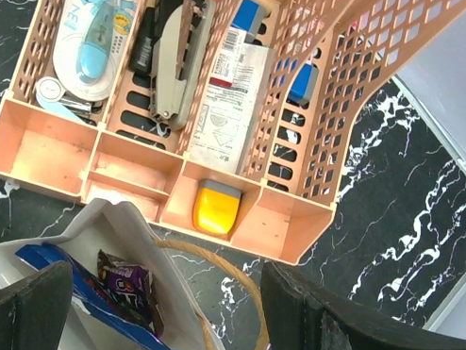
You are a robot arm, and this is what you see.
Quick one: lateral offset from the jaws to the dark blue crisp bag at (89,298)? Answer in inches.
2.1 in left
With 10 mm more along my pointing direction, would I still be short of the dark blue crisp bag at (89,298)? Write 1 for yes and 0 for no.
1
